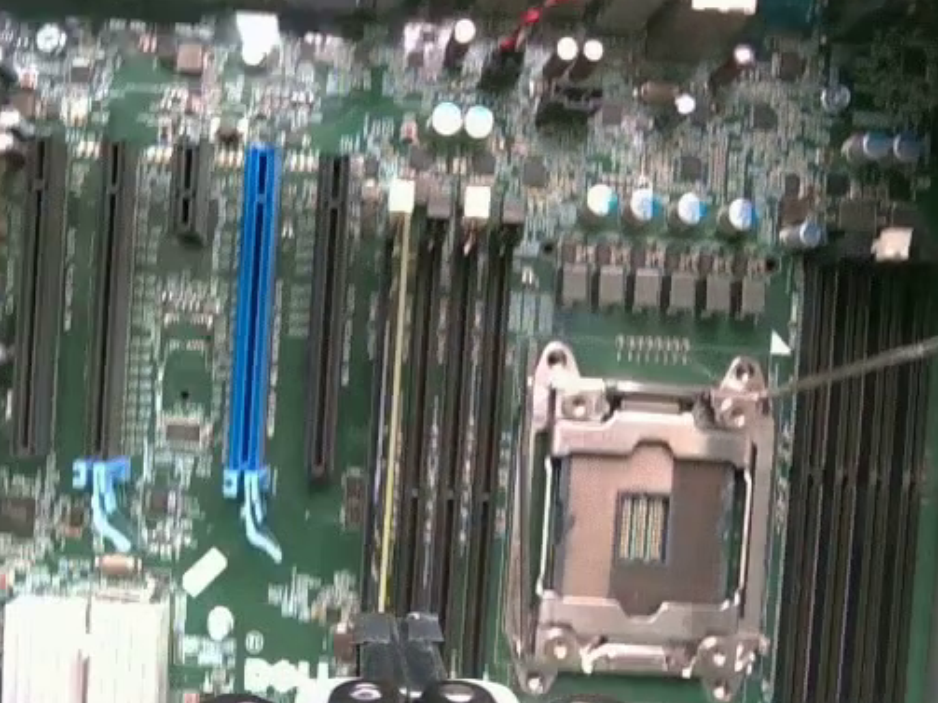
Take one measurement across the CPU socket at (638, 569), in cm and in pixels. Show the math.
True size ≈ 8.5 cm
Edge pixels: (632, 672), (649, 384)
Size in pixels = √((649 − 632)² + (672 − 384)²) = 289 px
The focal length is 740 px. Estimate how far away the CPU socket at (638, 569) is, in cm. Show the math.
Depth = focal length × true size ÷ size in pixels = 740 × 8.5 ÷ 289 = 21.8 cm
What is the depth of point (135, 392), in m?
0.214
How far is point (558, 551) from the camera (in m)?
0.214
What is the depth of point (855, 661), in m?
0.217
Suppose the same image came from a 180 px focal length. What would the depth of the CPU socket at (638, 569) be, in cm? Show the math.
Depth = focal length × true size ÷ size in pixels = 180 × 8.5 ÷ 289 = 5.3 cm
